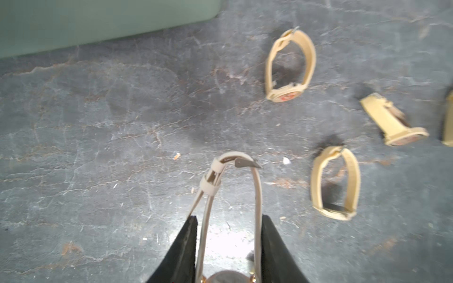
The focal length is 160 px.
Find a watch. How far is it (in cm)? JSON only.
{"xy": [400, 135], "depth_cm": 17.9}
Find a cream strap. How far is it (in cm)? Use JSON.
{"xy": [282, 94], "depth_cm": 15.9}
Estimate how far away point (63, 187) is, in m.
0.16
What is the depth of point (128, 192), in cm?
17.0
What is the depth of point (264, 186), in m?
0.19
